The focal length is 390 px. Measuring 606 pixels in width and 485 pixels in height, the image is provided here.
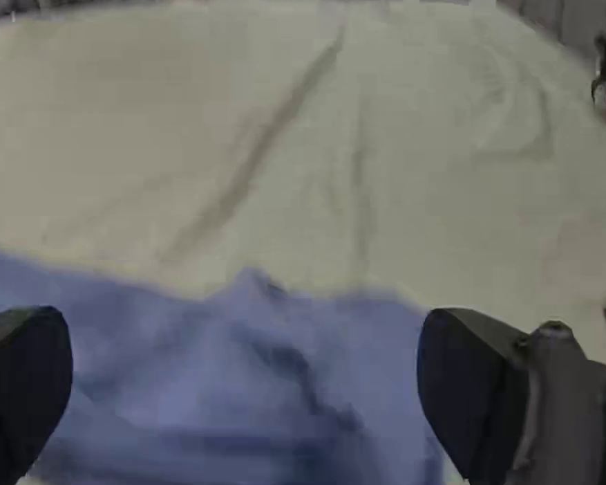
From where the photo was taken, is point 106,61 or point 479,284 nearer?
point 479,284

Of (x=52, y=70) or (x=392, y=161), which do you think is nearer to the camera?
(x=392, y=161)

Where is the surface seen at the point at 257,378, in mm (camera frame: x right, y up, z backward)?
(-26, -85, -238)

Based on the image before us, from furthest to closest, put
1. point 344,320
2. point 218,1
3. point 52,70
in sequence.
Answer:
point 218,1, point 52,70, point 344,320

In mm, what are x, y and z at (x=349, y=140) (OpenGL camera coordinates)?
(52, 108, -417)

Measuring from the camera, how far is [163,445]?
205 millimetres

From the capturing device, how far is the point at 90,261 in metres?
0.289

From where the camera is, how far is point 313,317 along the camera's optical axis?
0.266 m

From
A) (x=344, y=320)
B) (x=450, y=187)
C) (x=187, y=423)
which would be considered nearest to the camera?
(x=187, y=423)

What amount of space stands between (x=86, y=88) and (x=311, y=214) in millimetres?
422

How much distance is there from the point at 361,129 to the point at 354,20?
44.6 cm

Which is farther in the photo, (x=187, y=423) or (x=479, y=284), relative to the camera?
(x=479, y=284)

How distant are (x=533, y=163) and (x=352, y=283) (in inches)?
10.46

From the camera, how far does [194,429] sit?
213mm

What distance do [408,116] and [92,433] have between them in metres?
0.446

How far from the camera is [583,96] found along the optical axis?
506 mm

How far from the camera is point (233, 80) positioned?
515 mm

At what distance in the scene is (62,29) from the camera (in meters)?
0.730

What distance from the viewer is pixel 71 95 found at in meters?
0.482

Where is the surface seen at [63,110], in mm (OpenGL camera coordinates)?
(-332, 167, -452)

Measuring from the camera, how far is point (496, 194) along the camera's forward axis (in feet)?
1.188

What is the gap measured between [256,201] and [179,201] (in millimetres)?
70

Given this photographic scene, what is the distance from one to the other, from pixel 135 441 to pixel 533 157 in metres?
0.456
